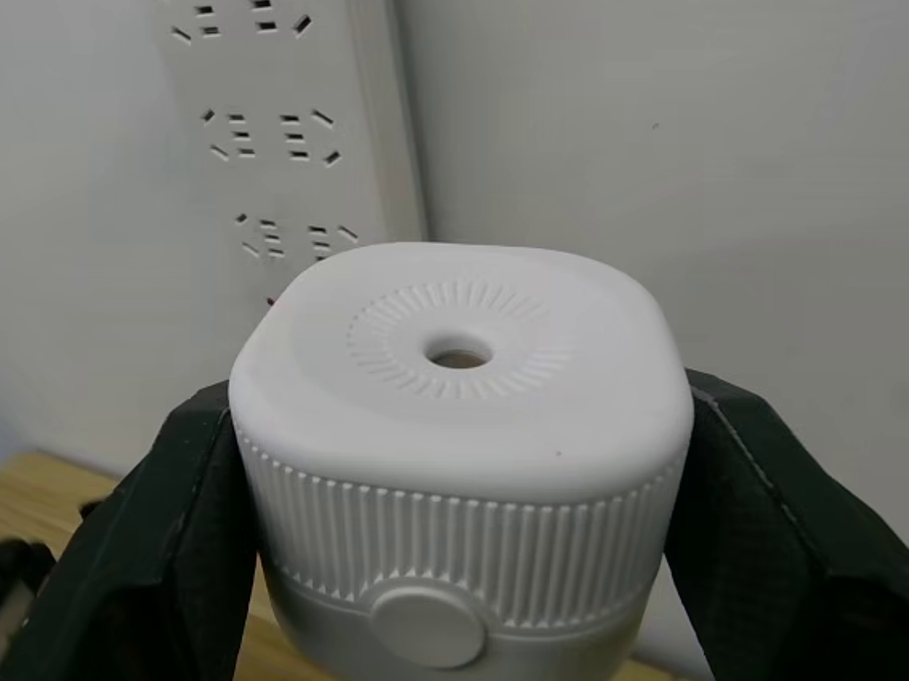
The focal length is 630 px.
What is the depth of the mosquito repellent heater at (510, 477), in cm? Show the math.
Real size ≈ 4.8 cm
Edges: (246, 464), (677, 486)
Size in pixels = sqrt((677 - 246)^2 + (486 - 464)^2) = 432 px
Depth = focal length * real size / size in pixels = 630 * 4.8 / 432 = 7.0 cm
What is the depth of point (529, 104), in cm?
20.1
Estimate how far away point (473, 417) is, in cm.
6.8
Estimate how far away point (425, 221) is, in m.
0.24
